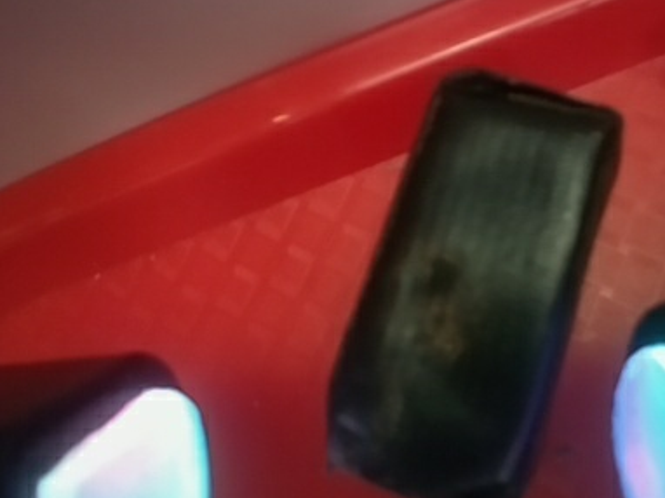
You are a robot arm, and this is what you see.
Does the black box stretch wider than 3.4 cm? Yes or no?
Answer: no
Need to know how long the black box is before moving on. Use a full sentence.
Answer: From one end to the other, the black box is roughly 4.6 cm.
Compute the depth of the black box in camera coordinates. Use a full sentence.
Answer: The camera is separated from the black box by 6.2 cm.
